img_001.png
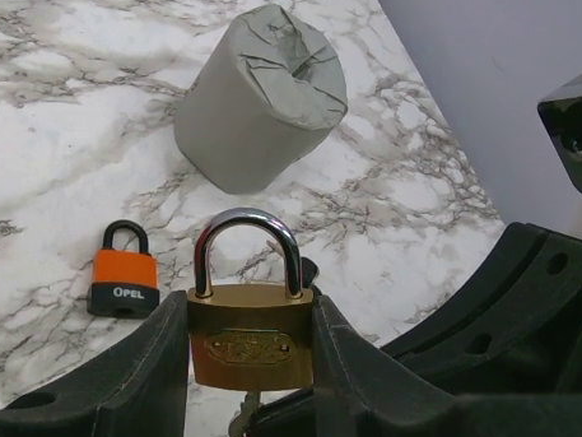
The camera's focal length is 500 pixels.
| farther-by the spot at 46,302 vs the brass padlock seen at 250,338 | 17 centimetres |
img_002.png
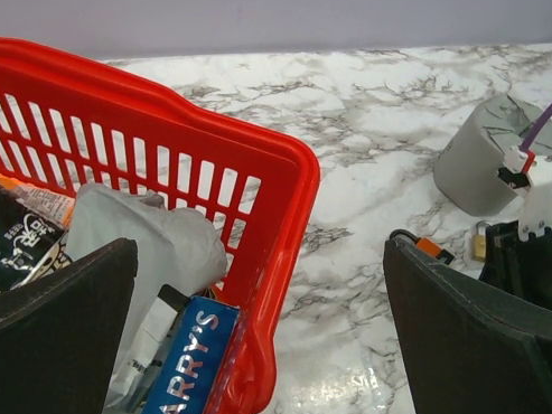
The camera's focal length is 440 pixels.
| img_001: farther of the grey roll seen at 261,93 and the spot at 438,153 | the spot at 438,153 |
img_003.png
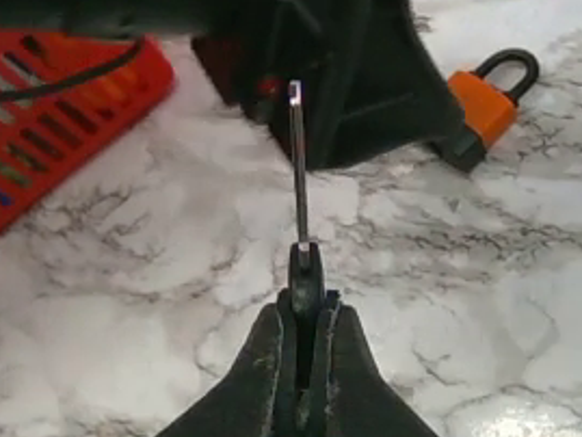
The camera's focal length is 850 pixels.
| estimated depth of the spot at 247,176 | 51 centimetres |
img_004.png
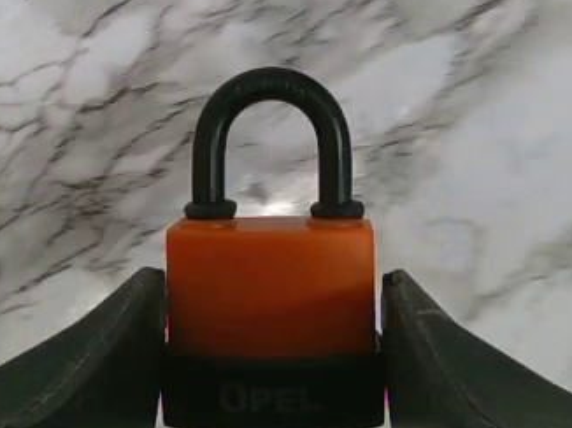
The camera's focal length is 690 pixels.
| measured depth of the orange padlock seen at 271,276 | 13 centimetres |
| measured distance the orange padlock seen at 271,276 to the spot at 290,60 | 11 centimetres |
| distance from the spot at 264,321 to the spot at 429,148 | 13 centimetres |
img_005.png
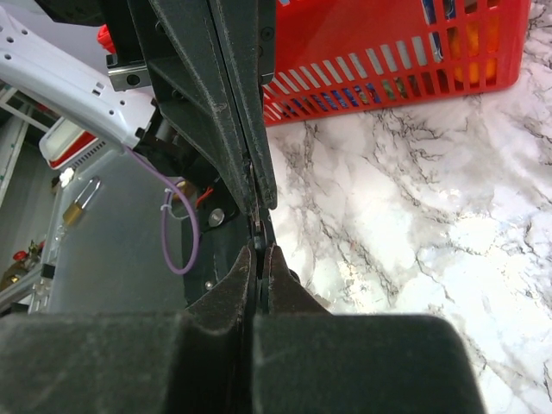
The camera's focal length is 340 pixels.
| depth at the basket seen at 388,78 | 36 centimetres |
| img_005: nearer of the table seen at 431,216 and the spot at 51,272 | the table seen at 431,216 |
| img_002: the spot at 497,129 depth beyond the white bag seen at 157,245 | 23 centimetres |
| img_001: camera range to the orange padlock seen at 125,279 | 33 centimetres |
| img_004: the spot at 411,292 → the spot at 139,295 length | 5 centimetres |
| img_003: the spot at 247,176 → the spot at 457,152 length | 14 centimetres |
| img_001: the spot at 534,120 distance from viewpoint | 66 centimetres |
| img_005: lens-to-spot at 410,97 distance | 39 centimetres |
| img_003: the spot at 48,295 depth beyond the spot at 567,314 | 17 centimetres |
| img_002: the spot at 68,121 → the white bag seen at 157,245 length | 11 centimetres |
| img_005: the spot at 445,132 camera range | 37 centimetres |
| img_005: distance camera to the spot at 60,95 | 39 centimetres |
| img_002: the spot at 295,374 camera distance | 43 centimetres |
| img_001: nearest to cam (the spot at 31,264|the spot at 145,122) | the spot at 31,264 |
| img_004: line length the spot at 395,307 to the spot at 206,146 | 5 centimetres |
